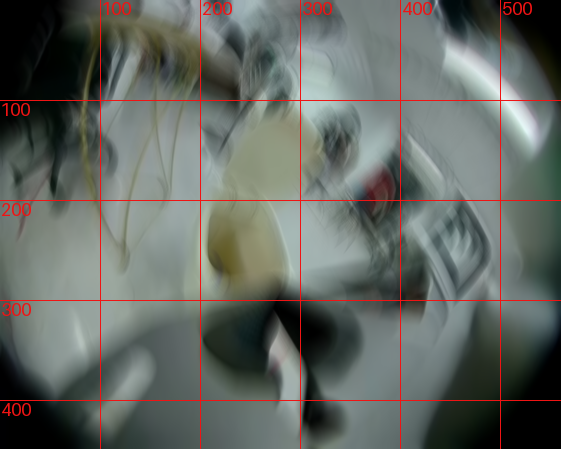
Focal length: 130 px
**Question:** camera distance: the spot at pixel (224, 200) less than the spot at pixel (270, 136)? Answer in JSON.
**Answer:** {"answer": false}

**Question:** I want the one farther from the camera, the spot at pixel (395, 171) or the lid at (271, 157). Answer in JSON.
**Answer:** {"answer": "spot at pixel (395, 171)"}

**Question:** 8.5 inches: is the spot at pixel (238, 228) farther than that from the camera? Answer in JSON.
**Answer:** {"answer": true}

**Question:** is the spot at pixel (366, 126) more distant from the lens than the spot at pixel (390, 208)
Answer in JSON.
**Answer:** {"answer": false}

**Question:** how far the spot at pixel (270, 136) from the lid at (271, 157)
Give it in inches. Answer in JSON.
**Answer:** {"answer_in": 1.8}

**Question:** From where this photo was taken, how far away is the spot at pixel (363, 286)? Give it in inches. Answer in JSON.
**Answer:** {"answer_in": 3.7}

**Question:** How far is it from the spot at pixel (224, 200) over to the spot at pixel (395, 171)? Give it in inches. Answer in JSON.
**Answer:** {"answer_in": 235.8}

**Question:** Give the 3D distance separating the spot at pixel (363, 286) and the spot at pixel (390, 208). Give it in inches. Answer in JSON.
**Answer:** {"answer_in": 235.1}

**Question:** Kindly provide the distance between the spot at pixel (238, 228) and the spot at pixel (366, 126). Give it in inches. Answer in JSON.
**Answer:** {"answer_in": 135.0}

